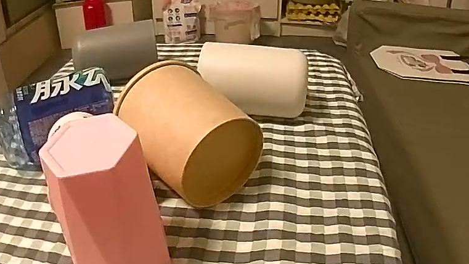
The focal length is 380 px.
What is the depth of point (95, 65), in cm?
41.3
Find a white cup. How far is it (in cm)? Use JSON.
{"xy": [254, 78], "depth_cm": 34.0}
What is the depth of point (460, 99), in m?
0.858
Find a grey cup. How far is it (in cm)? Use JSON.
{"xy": [114, 50], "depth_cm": 41.2}
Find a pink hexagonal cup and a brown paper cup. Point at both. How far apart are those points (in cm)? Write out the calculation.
Pink hexagonal cup: at (106, 205), depth: about 17.8 cm
Brown paper cup: at (193, 134), depth: about 23.8 cm
Difference across the image: about 5.4 cm
Depth difference = 23.8 - 17.8 = 6.0 cm
Total distance = sqrt(difference across the image^2 + depth difference^2) = sqrt(5.4^2 + 6.0^2) = 8.1 cm
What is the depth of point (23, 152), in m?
0.290
